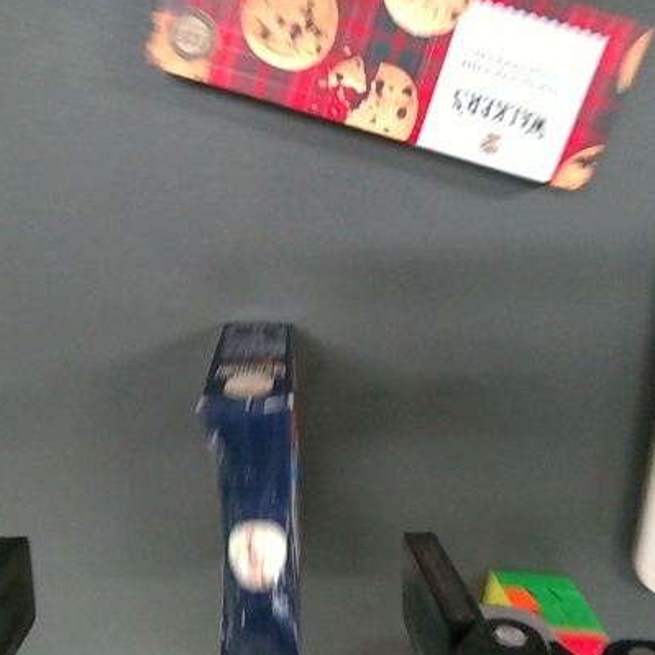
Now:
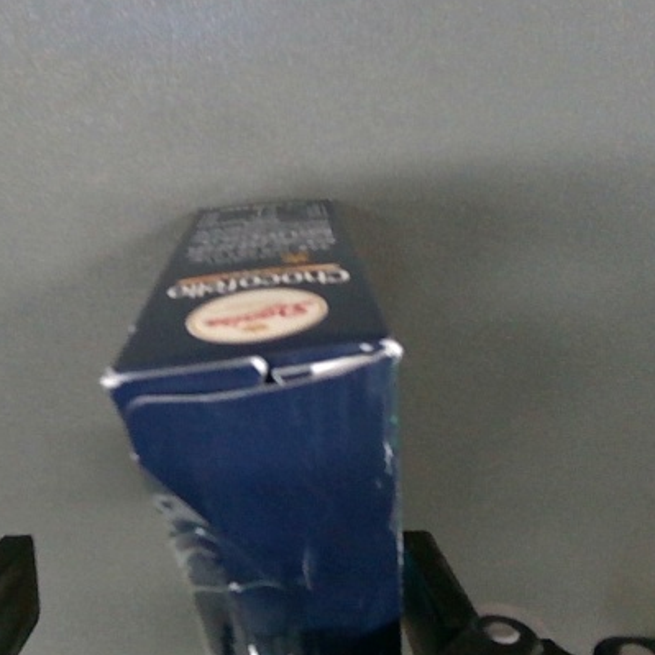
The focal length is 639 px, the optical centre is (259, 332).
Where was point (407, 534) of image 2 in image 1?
on the gripper
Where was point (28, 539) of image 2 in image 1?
on the gripper
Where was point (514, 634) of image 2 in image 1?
on the gripper
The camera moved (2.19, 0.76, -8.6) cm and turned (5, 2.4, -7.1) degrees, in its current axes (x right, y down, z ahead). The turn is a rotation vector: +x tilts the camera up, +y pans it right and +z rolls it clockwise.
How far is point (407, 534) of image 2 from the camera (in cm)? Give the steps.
Match in image 1: it moves with the camera, so can't triangulate
Depth ≈ 14.5 cm
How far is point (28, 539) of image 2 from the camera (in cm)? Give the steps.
Match in image 1: it moves with the camera, so can't triangulate
Depth ≈ 14.6 cm
